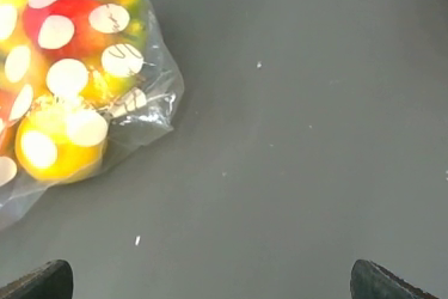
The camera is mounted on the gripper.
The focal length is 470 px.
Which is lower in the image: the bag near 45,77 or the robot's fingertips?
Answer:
the robot's fingertips
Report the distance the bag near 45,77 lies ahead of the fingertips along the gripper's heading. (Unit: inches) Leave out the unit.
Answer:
8.3
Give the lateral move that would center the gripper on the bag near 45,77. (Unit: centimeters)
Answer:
left 12.5
